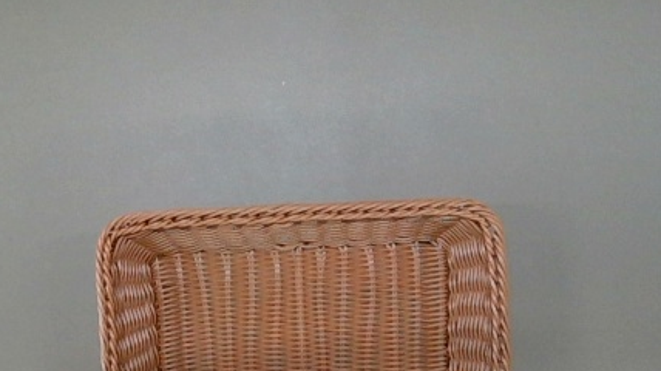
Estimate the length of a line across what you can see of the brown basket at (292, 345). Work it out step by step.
Actual size ≈ 34.1 cm
Edge pixels: (101, 354), (507, 340)
Apparent size = √((507 − 101)² + (354 − 340)²) = 406 px
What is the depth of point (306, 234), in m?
0.538
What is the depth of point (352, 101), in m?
0.556
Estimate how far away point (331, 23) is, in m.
0.552
